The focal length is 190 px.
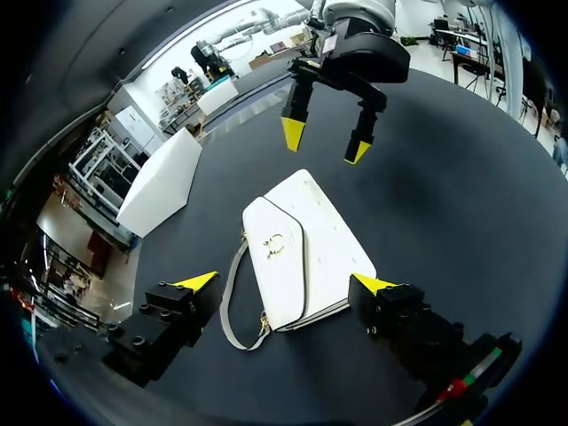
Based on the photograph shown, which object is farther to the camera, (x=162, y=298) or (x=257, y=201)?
(x=257, y=201)

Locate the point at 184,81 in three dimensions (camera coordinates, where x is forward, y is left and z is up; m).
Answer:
(3.605, 2.667, 3.500)

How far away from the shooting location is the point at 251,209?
30.4 cm

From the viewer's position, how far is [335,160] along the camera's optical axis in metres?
0.361

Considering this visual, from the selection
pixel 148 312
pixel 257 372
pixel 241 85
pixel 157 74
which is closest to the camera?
pixel 148 312

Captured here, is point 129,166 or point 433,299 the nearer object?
point 433,299

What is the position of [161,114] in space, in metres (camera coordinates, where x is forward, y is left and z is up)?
(4.114, 3.611, 2.879)

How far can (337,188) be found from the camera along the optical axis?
319 mm

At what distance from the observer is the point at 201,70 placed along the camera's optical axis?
366.3 centimetres

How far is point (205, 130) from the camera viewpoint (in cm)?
110.5

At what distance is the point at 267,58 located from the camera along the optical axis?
11.347 feet

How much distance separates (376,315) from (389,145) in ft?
1.163

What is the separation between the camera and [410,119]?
331 millimetres

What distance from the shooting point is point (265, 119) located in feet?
2.133

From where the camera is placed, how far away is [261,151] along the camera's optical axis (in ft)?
1.677

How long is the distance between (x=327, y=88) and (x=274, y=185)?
1.674 feet

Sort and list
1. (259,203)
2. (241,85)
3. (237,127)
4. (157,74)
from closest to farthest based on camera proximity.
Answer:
1. (259,203)
2. (237,127)
3. (241,85)
4. (157,74)

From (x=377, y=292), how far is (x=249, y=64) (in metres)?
5.208

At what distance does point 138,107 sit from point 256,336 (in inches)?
230.61

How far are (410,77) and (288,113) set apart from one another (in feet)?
2.142

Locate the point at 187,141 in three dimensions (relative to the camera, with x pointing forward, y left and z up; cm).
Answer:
(69.9, 41.6, 30.4)

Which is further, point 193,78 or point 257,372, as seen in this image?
point 193,78

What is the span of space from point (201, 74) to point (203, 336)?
5668 mm
